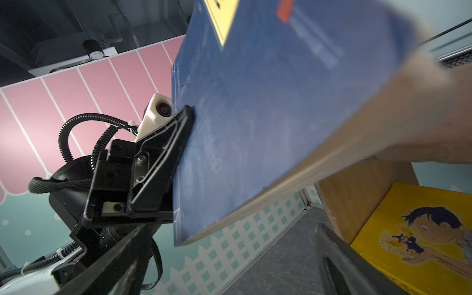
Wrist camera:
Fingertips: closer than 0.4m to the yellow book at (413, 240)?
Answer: yes
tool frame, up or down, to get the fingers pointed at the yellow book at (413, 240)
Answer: down
